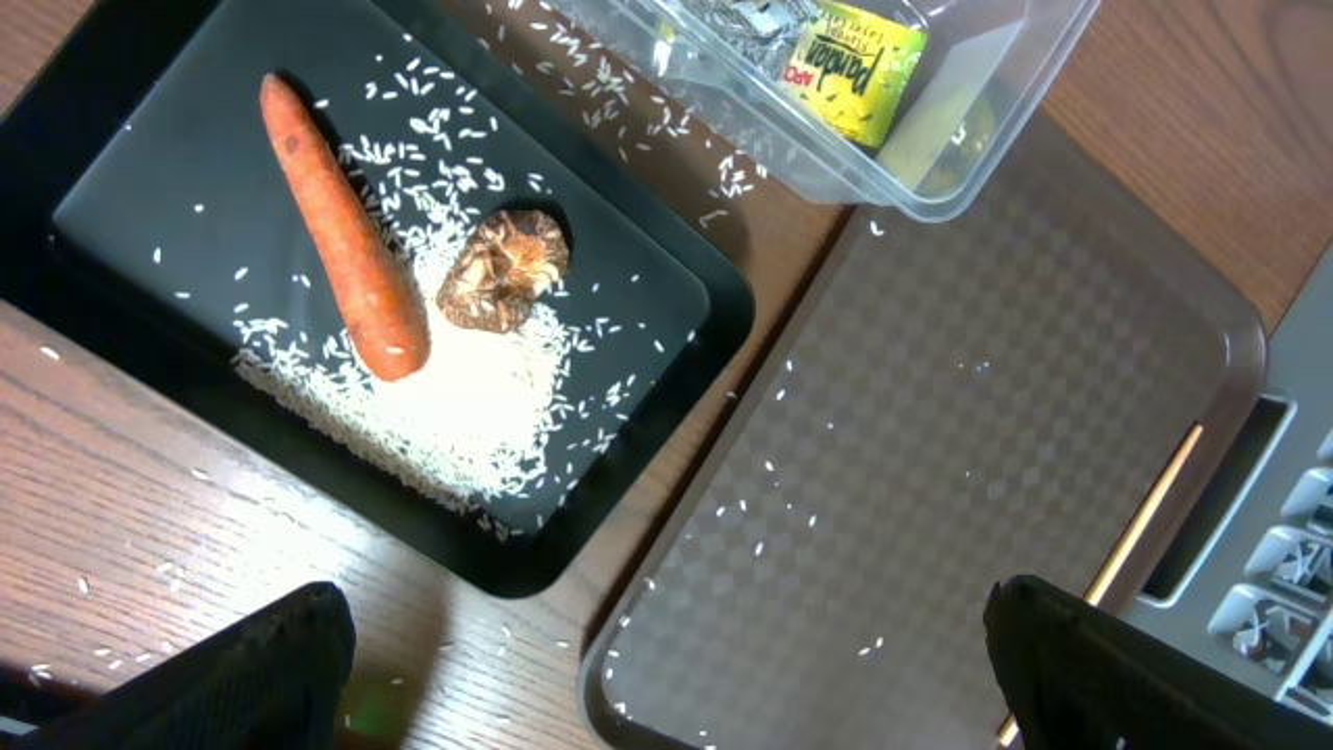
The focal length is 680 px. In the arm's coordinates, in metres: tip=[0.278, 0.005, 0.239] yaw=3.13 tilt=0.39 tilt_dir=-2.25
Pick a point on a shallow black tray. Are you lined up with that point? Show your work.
Shallow black tray: at (105, 180)
Where the gripper would land: (545, 369)
Offset right in the picture ≈ -0.180 m
Offset up in the picture ≈ 0.083 m
Picture right, in the arm's axes = (cos(yaw), sin(yaw)) = (cos(3.13), sin(3.13)) = (-1.000, 0.012)
Picture up, in the arm's axes = (-sin(yaw), cos(yaw)) = (-0.012, -1.000)
Move = offset right × picture right + offset up × picture up = -0.180 × (-1.000, 0.012) + 0.083 × (-0.012, -1.000) = (0.179, -0.085) m
New position = tip + move = (0.278, 0.005) + (0.179, -0.085) = (0.457, -0.080) m
Length of the move = √(0.179² + (-0.085)²) = 0.198 m
Lined up (within 0.02 m)? 0.198 ≥ 0.02, so no
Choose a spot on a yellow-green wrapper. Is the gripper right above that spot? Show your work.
Yellow-green wrapper: at (859, 51)
Where the gripper would land: (545, 369)
Offset right in the picture ≈ 0.148 m
Offset up in the picture ≈ 0.154 m
Picture right, in the arm's axes = (cos(yaw), sin(yaw)) = (cos(3.13), sin(3.13)) = (-1.000, 0.012)
Picture up, in the arm's axes = (-sin(yaw), cos(yaw)) = (-0.012, -1.000)
Move = offset right × picture right + offset up × picture up = 0.148 × (-1.000, 0.012) + 0.154 × (-0.012, -1.000) = (-0.150, -0.152) m
New position = tip + move = (0.278, 0.005) + (-0.150, -0.152) = (0.128, -0.147) m
Length of the move = √((-0.150)² + (-0.152)²) = 0.214 m
Lined up (within 0.02 m)? 0.214 ≥ 0.02, so no
